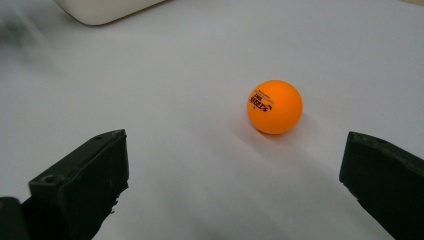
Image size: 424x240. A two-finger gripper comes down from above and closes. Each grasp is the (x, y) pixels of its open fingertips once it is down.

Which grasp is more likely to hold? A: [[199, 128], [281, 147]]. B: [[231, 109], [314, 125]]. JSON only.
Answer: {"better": "B", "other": "slips"}

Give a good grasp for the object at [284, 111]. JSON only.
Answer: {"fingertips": [[233, 109], [312, 127]]}

